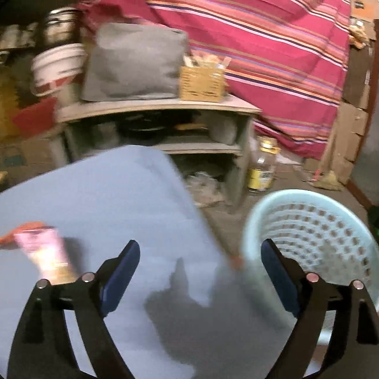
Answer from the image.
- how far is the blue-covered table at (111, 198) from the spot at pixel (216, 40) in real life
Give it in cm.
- 90.5 cm
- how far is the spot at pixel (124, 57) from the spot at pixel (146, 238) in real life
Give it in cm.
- 66.4 cm
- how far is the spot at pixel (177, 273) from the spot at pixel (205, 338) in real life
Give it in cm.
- 7.7 cm
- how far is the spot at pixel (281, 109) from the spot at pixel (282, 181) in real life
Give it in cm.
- 53.0 cm
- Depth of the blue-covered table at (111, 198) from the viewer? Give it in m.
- 0.271 m
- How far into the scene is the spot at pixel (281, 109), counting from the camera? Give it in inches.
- 37.1 in
